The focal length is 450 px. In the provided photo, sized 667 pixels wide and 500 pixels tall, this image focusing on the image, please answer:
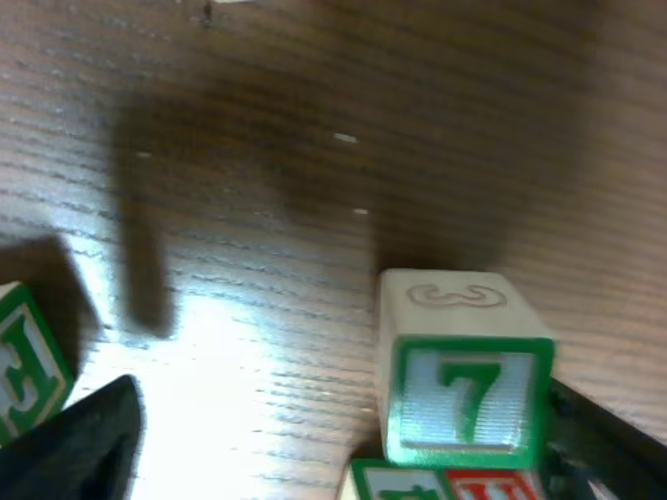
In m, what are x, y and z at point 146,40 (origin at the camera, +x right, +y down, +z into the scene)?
(-0.038, -0.042, 0.090)

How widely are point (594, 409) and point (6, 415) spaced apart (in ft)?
0.352

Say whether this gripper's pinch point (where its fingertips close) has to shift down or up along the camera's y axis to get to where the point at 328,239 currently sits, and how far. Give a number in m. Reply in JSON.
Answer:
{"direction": "up", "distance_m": 0.037}

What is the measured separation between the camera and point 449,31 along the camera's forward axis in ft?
0.327

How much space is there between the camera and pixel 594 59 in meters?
0.107

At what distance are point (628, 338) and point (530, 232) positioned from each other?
5.2 centimetres

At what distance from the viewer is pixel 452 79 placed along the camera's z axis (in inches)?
4.07

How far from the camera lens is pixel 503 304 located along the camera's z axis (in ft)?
0.319

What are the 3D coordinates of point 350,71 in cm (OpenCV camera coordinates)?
(0.4, -3.9, 9.9)

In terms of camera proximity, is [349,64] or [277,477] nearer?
[349,64]

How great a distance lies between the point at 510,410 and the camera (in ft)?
0.288

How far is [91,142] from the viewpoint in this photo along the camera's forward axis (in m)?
0.095

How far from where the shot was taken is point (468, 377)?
8.6 cm

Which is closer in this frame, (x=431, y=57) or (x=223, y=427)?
(x=431, y=57)

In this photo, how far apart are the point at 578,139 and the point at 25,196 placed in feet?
0.428

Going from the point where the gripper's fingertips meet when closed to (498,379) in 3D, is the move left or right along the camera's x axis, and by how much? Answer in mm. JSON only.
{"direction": "right", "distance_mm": 33}

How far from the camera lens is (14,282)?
0.331ft

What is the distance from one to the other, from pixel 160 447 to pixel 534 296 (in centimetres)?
11.1

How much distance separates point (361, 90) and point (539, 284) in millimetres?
72

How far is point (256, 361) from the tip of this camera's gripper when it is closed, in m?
0.030

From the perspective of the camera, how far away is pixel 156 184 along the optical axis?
100 millimetres

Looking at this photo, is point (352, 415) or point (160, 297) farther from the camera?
point (352, 415)

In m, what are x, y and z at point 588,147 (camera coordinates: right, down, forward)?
(0.065, -0.026, 0.115)

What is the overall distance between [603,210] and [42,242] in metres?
0.140

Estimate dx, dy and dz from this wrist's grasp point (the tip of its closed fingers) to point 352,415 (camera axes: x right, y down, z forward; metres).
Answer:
(0.007, 0.013, 0.034)
